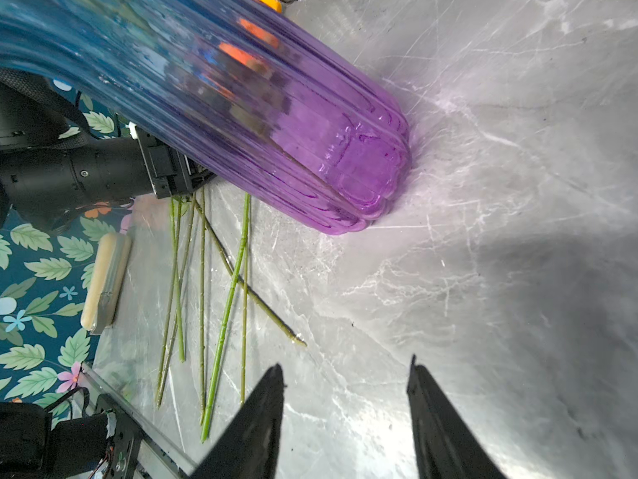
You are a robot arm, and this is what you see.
Q1. left or right of the jaws: the thin green stem near (245,222)
Options: right | left
A1. left

Q2. How far past the fingertips, in the pointing direction, is the thin green stem near (245,222)?
Options: 22.4 cm | 44.4 cm
A2. 22.4 cm

